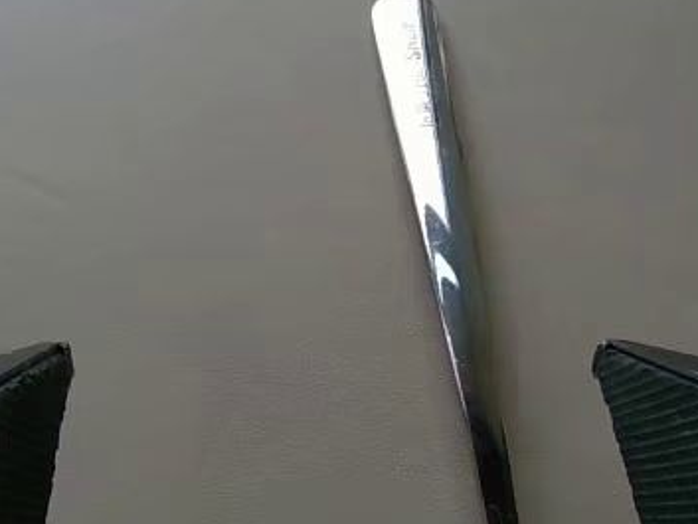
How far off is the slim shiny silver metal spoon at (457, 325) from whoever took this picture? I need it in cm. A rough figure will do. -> 14 cm
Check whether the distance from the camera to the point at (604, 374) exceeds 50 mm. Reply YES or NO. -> YES
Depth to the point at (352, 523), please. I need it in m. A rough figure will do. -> 0.12 m
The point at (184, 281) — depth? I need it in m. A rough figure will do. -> 0.15 m
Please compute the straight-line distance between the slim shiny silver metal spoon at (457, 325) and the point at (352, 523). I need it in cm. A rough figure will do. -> 4 cm
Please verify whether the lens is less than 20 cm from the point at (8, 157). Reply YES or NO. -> YES
